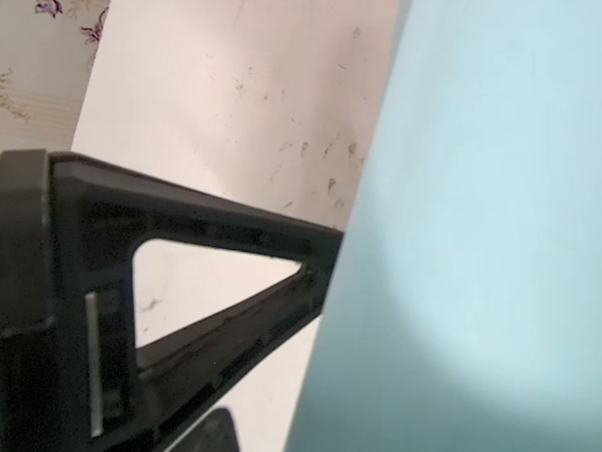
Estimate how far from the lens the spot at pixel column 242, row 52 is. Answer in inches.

approximately 9.0 in

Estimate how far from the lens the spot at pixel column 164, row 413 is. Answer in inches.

approximately 5.1 in

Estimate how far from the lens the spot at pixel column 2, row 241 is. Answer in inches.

approximately 4.2 in

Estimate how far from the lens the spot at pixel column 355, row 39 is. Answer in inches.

approximately 6.6 in

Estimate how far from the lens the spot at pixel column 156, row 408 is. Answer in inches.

approximately 5.0 in

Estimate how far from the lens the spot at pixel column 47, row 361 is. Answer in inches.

approximately 4.4 in

